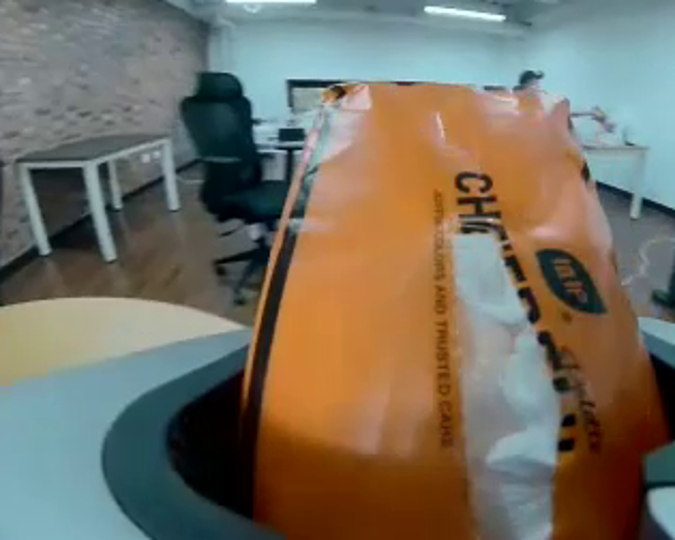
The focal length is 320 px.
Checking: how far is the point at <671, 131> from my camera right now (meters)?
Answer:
~1.993 m
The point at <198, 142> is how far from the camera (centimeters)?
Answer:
~180.2 cm
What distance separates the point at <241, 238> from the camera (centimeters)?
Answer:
~285.6 cm
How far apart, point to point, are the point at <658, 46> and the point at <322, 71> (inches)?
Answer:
~213.4 in
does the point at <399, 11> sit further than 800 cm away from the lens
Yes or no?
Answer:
no
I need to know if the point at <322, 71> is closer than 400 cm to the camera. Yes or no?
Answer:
no
